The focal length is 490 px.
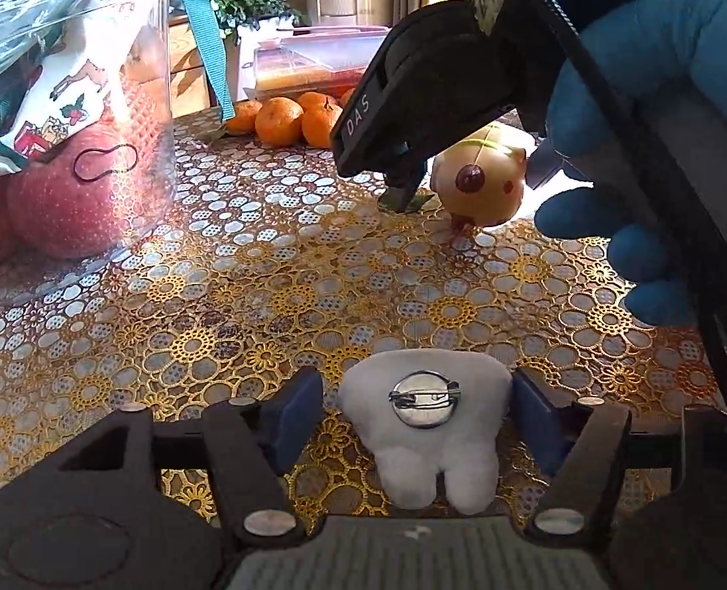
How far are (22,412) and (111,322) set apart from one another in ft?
0.201

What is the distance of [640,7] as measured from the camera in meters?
0.077

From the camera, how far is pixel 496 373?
0.138 metres

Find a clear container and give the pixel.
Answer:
(44, 135)

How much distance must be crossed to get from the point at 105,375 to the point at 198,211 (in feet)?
0.421

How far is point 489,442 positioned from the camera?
12.8 centimetres

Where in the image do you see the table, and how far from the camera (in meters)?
(263, 281), 0.226 meters

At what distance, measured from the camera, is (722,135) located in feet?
0.240

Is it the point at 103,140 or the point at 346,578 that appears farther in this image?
the point at 103,140

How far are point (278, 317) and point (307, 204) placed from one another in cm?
9.5

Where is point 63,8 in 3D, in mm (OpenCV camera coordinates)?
(-162, -142, 191)

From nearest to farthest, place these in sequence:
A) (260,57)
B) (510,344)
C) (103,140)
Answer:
1. (510,344)
2. (103,140)
3. (260,57)

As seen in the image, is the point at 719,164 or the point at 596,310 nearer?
the point at 719,164

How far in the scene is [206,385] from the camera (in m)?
0.180

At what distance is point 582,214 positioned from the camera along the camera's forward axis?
0.136 metres

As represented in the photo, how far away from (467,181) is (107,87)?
195 millimetres

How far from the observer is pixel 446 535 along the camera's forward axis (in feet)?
0.195

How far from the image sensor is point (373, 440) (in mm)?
134

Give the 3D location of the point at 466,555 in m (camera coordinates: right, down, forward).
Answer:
(0.012, 0.033, 0.055)
